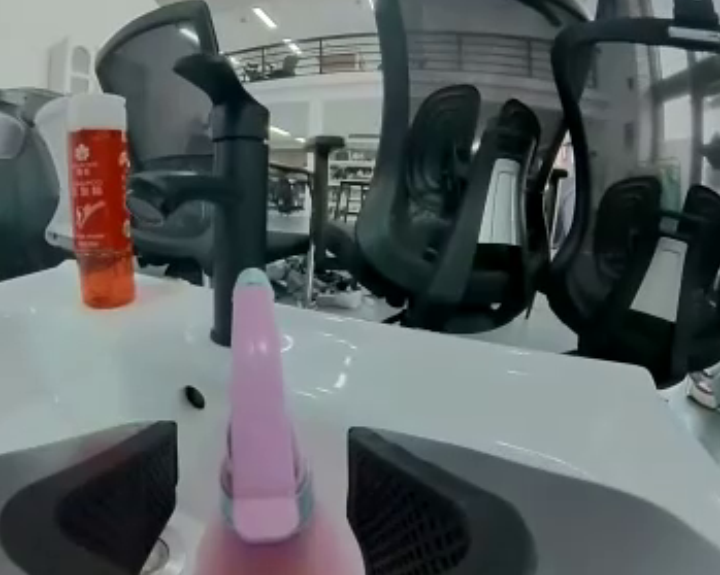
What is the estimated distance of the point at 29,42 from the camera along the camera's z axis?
3.608 ft

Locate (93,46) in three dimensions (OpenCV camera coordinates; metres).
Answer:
(-2.215, -2.241, 1.656)

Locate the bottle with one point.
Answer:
[263,561]

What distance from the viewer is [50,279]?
0.269 meters

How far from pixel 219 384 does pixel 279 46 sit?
6604mm

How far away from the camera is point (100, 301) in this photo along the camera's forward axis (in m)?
0.229

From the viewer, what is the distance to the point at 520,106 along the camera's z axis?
0.571 metres

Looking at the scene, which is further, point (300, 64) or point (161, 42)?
point (300, 64)

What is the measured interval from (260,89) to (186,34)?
597.6cm

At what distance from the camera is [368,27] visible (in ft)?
15.201

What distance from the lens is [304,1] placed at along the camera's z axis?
14.276ft

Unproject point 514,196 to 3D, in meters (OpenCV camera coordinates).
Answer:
(0.292, -0.161, 0.572)

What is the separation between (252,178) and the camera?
190 mm

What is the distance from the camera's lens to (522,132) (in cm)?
52.9

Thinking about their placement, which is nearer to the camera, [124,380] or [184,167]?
[124,380]

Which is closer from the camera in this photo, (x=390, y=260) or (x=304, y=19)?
(x=390, y=260)

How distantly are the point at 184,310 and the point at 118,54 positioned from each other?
743 mm

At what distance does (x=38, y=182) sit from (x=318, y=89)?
5.385 meters
